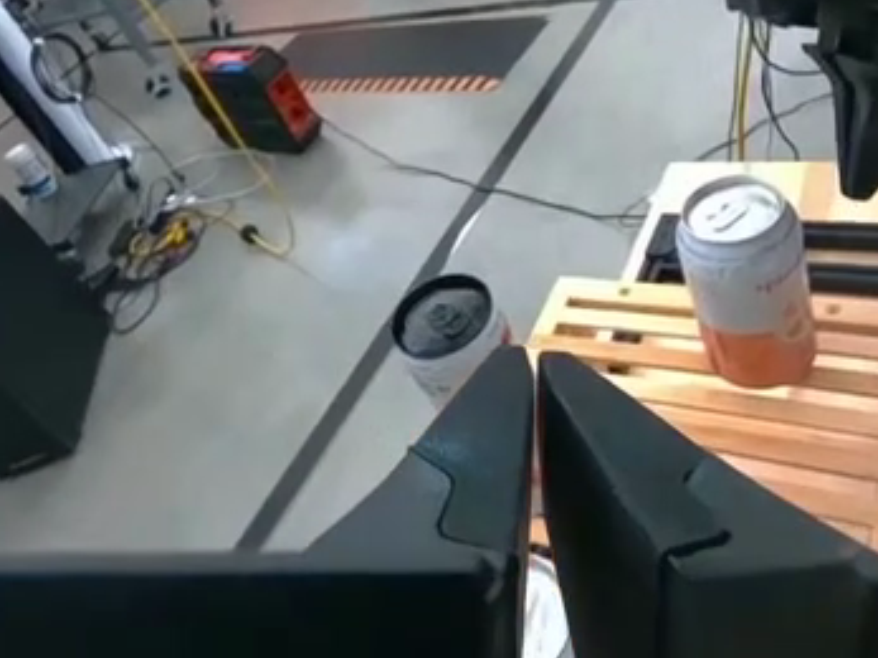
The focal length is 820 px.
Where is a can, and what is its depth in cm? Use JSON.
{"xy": [740, 234], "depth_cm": 43.6}
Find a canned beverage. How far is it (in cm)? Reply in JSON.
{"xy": [446, 325], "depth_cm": 40.6}
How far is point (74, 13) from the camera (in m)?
4.372
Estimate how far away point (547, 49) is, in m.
3.058
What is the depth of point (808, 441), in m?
0.457
